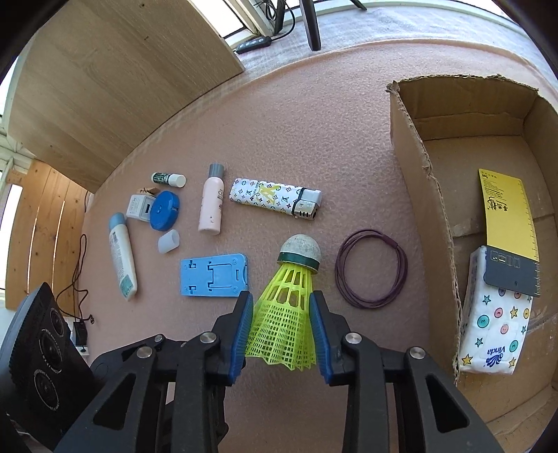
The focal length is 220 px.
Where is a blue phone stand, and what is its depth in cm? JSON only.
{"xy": [213, 275], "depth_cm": 18.5}
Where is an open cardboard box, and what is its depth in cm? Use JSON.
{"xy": [429, 223], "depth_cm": 9.3}
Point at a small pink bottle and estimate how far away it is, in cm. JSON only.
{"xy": [211, 202], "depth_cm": 18.7}
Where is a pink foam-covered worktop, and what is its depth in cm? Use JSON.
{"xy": [314, 139], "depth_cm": 17.4}
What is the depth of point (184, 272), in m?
0.199
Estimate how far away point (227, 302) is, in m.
0.180
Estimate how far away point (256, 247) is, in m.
0.178
